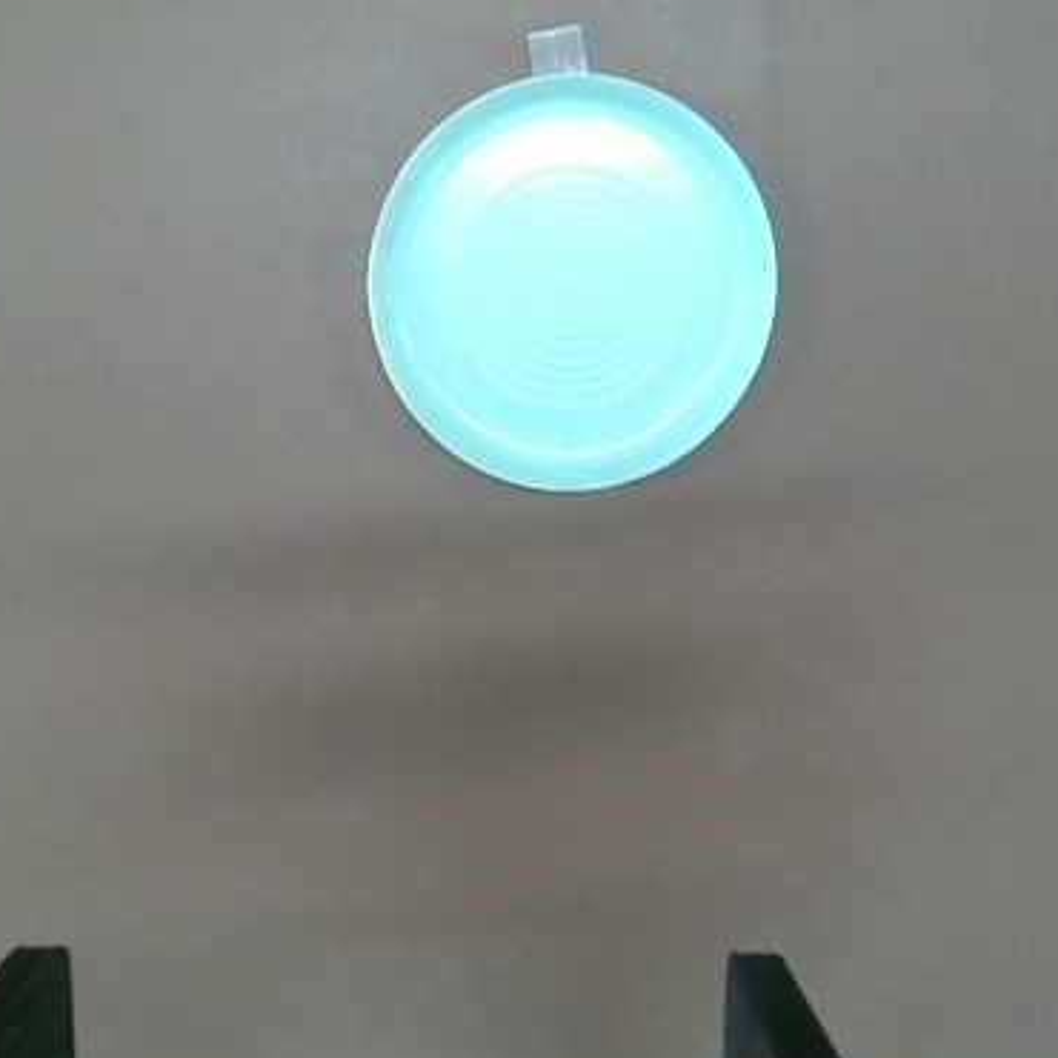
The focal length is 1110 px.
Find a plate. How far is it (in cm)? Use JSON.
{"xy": [573, 273], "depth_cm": 50.8}
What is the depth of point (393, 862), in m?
0.594
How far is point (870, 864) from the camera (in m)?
0.588
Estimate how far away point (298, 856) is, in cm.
59.4
